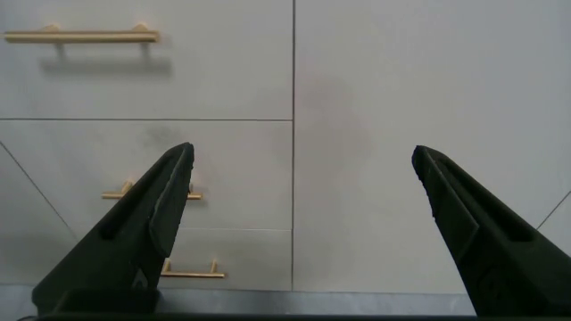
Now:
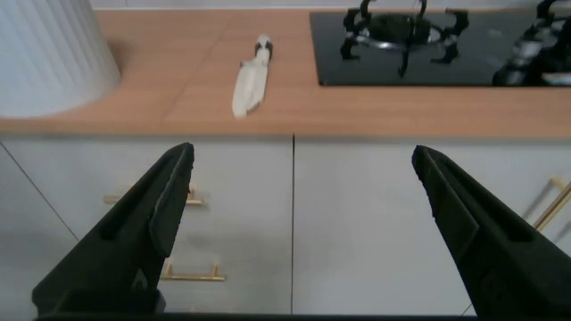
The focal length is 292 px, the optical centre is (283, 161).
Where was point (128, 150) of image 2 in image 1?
out of view
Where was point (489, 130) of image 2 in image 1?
out of view
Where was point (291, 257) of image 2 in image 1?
[287, 188]
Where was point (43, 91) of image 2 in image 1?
out of view
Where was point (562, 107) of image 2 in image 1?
out of view
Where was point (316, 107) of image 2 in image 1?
out of view
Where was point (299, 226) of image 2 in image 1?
[297, 128]
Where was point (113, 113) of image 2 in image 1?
out of view
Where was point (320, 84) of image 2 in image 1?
out of view
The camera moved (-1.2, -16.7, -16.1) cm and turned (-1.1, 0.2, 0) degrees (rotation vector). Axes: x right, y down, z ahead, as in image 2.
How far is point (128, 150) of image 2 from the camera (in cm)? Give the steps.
Same point in image 1: out of view, so can't triangulate
Depth ≈ 39.1 cm
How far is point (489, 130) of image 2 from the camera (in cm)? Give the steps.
Same point in image 1: out of view, so can't triangulate
Depth ≈ 34.4 cm
